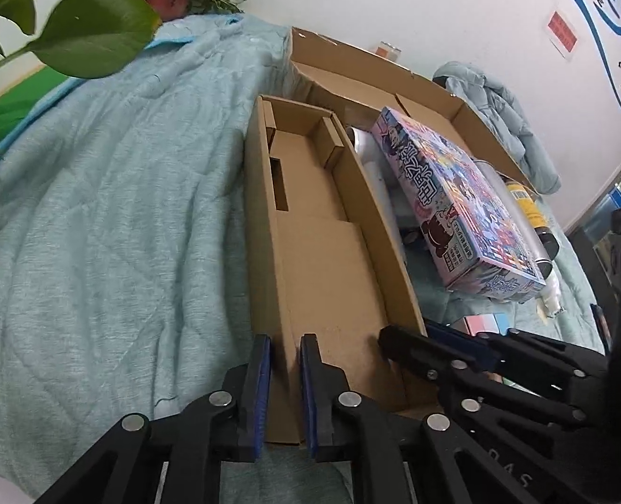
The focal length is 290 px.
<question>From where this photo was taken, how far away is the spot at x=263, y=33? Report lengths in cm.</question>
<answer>77.8 centimetres.</answer>
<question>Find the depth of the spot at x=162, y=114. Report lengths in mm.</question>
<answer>306 millimetres.</answer>
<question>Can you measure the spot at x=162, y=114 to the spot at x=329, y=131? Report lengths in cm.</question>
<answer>21.4 centimetres.</answer>
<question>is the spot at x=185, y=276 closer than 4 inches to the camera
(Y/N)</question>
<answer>N.</answer>
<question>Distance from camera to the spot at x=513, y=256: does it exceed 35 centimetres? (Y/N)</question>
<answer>N.</answer>
